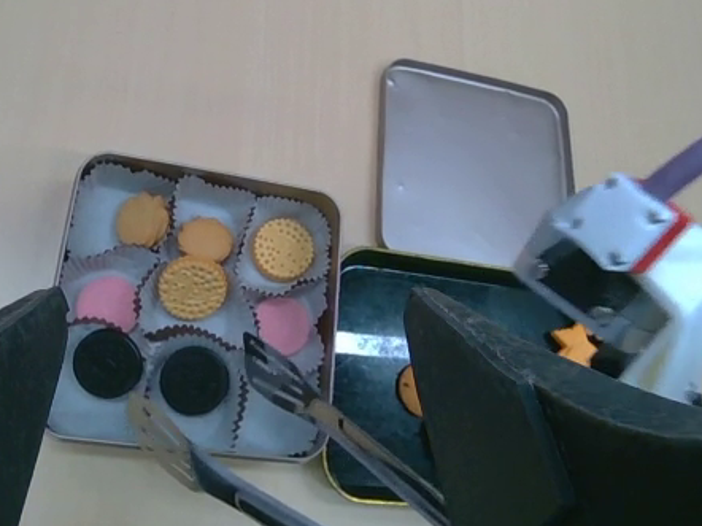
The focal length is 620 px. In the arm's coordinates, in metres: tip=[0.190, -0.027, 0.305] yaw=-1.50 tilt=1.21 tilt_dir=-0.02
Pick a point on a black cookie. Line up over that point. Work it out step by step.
Black cookie: at (105, 358)
Where the gripper would land: (156, 383)
Gap right in the image ~ -0.033 m
Gap up in the image ~ 0.014 m
Image right, in the arm's axes = (cos(yaw), sin(yaw)) = (cos(-1.50), sin(-1.50)) = (0.071, -0.997)
Image up, in the arm's axes = (-sin(yaw), cos(yaw)) = (0.997, 0.071)
Move = gap right * image right + gap up * image up = -0.033 * (0.071, -0.997) + 0.014 * (0.997, 0.071) = (0.012, 0.034) m
New position = tip + move = (0.190, -0.027) + (0.012, 0.034) = (0.202, 0.007) m
Distance to move = sqrt(0.012**2 + 0.034**2) = 0.036 m
Lined up already (within 0.02 m)? 0.036 >= 0.02, so no
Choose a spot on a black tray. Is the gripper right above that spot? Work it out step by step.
Black tray: at (377, 277)
Where the gripper would land: (156, 383)
Gap right in the image ~ 0.167 m
Gap up in the image ~ 0.081 m
Image right, in the arm's axes = (cos(yaw), sin(yaw)) = (cos(-1.50), sin(-1.50)) = (0.071, -0.997)
Image up, in the arm's axes = (-sin(yaw), cos(yaw)) = (0.997, 0.071)
Move = gap right * image right + gap up * image up = 0.167 * (0.071, -0.997) + 0.081 * (0.997, 0.071) = (0.093, -0.161) m
New position = tip + move = (0.190, -0.027) + (0.093, -0.161) = (0.283, -0.188) m
Distance to move = sqrt(0.093**2 + (-0.161)**2) = 0.186 m
Lined up (within 0.02 m)? 0.186 >= 0.02, so no
